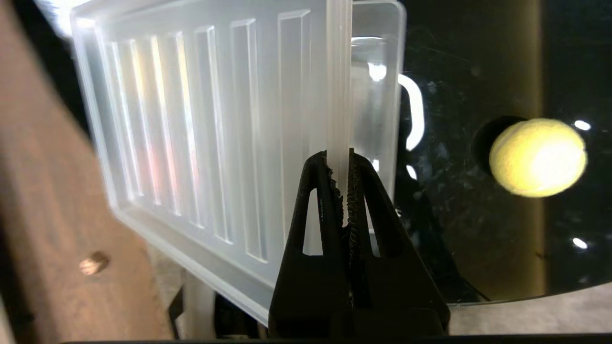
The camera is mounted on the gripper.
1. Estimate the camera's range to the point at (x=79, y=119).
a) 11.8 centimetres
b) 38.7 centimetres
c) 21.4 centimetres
b
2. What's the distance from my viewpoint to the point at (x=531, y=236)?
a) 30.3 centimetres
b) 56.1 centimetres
a
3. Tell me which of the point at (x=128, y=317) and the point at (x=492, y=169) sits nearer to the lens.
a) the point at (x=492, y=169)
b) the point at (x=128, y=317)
a
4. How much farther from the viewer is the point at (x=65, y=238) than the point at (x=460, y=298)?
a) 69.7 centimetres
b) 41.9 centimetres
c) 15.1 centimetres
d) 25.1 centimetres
a
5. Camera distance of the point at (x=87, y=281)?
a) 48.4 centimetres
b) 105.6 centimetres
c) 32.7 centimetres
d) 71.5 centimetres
b
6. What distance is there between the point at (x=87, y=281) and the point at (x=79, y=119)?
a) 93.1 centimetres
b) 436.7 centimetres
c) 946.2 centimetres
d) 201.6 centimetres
a
